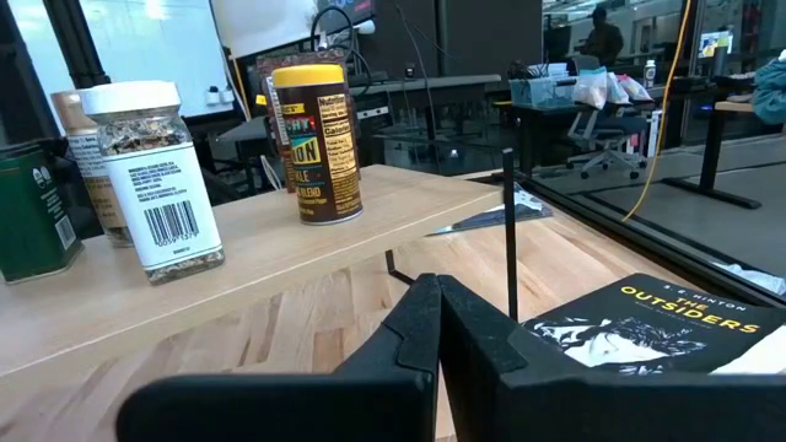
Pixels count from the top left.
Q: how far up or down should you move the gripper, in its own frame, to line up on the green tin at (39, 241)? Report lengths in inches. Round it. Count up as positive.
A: -2
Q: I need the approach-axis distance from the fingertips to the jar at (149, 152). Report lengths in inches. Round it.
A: 5
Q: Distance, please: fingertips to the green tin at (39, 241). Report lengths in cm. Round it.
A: 31
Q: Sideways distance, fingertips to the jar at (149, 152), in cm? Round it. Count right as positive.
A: -15
